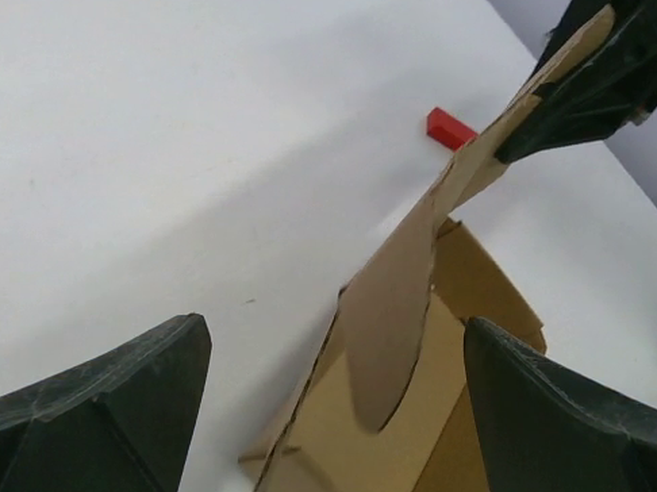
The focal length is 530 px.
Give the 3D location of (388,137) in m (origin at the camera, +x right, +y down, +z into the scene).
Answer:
(0.050, -0.090, 0.443)

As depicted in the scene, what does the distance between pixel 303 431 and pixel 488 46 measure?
0.543 m

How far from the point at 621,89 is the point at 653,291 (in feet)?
1.220

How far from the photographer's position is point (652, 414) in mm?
78

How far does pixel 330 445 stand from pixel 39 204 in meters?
0.191

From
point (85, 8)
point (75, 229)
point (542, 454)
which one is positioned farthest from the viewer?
point (85, 8)

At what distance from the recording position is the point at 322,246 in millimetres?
346

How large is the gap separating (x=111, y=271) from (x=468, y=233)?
21.3 cm

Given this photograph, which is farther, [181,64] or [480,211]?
[480,211]

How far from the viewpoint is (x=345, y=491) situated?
0.883ft

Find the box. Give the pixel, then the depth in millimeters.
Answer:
(372, 471), 282 millimeters

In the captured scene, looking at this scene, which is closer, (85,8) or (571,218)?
(85,8)

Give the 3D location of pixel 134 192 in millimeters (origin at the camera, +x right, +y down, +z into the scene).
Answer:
(-106, -29, 295)

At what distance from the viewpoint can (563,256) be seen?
498mm

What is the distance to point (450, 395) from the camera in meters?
0.338

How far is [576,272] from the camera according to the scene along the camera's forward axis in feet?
1.634

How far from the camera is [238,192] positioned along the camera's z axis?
33.2 centimetres

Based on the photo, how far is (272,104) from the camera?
388 millimetres

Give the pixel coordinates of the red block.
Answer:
[450, 127]
